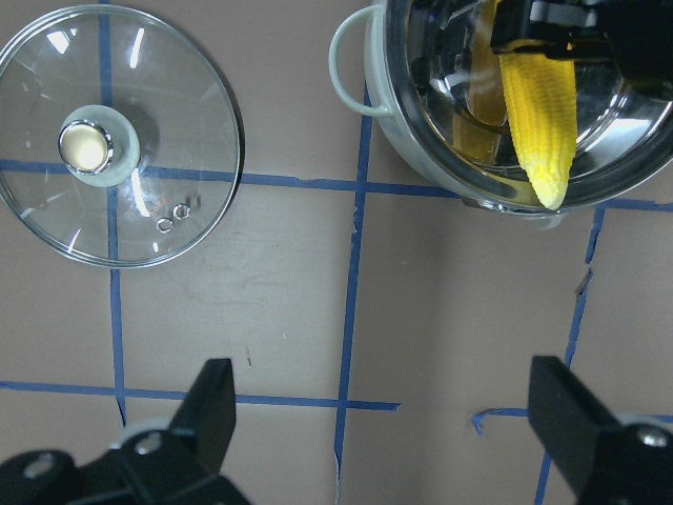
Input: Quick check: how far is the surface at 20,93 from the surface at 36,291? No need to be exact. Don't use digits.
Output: nineteen centimetres
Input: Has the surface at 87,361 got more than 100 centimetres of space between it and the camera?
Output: no
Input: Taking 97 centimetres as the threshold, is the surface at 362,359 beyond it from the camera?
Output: no
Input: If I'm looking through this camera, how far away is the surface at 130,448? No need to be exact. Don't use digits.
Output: ten centimetres
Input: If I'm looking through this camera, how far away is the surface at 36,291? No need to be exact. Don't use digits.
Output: forty-nine centimetres
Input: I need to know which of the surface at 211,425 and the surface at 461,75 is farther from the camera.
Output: the surface at 461,75
